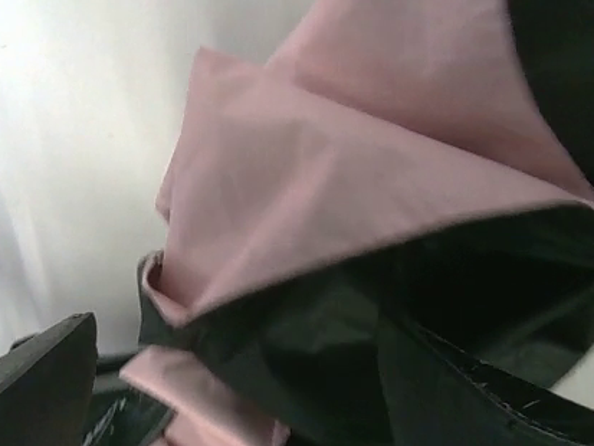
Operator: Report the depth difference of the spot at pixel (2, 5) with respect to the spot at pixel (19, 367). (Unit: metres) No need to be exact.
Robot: 0.22 meters.
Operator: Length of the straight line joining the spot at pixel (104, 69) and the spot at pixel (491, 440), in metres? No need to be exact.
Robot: 0.27 meters.
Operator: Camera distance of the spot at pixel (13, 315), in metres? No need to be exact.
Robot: 0.39 meters.
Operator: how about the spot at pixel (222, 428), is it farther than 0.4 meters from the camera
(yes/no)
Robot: No.
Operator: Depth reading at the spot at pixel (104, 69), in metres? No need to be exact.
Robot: 0.29 meters.
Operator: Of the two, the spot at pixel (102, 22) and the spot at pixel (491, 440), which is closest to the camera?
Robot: The spot at pixel (491, 440).
